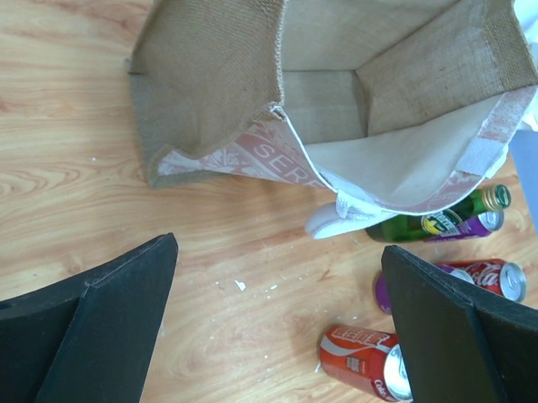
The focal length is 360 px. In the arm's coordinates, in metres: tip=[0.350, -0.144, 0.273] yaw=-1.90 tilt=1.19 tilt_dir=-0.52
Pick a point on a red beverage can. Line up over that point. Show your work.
Red beverage can: pixel (360, 357)
Going straight down, the gripper lands at: (174, 278)
Offset right in the image: about 0.180 m
Offset up in the image: about -0.074 m
Image right, in the arm's axes = (cos(yaw), sin(yaw)) = (cos(-1.90), sin(-1.90)) = (-0.323, -0.946)
Image up, in the arm's axes = (-sin(yaw), cos(yaw)) = (0.946, -0.323)
Move = offset right * image right + offset up * image up = 0.180 * (-0.323, -0.946) + (-0.074) * (0.946, -0.323) = (-0.128, -0.146) m
Target = tip + move = (0.350, -0.144) + (-0.128, -0.146) = (0.222, -0.290) m
Length of the move = sqrt((-0.128)^2 + (-0.146)^2) = 0.194 m
Lined up before moving (within 0.02 m)? 0.194 >= 0.02, so no
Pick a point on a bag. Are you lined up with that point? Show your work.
Bag: pixel (380, 93)
Going straight down, the gripper lands at: (174, 278)
Offset right in the image: about 0.226 m
Offset up in the image: about 0.247 m
Image right, in the arm's axes = (cos(yaw), sin(yaw)) = (cos(-1.90), sin(-1.90)) = (-0.323, -0.946)
Image up, in the arm's axes = (-sin(yaw), cos(yaw)) = (0.946, -0.323)
Move = offset right * image right + offset up * image up = 0.226 * (-0.323, -0.946) + 0.247 * (0.946, -0.323) = (0.161, -0.294) m
Target = tip + move = (0.350, -0.144) + (0.161, -0.294) = (0.511, -0.438) m
Length of the move = sqrt(0.161^2 + (-0.294)^2) = 0.335 m
Lined up (within 0.02 m)? 0.335 >= 0.02, so no
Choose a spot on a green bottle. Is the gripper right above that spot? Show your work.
Green bottle: pixel (403, 228)
Going straight down, the gripper lands at: (174, 278)
Offset right in the image: about 0.263 m
Offset up in the image: about 0.073 m
Image right, in the arm's axes = (cos(yaw), sin(yaw)) = (cos(-1.90), sin(-1.90)) = (-0.323, -0.946)
Image up, in the arm's axes = (-sin(yaw), cos(yaw)) = (0.946, -0.323)
Move = offset right * image right + offset up * image up = 0.263 * (-0.323, -0.946) + 0.073 * (0.946, -0.323) = (-0.016, -0.272) m
Target = tip + move = (0.350, -0.144) + (-0.016, -0.272) = (0.334, -0.416) m
Length of the move = sqrt((-0.016)^2 + (-0.272)^2) = 0.272 m
Lined up (within 0.02 m)? 0.272 >= 0.02, so no
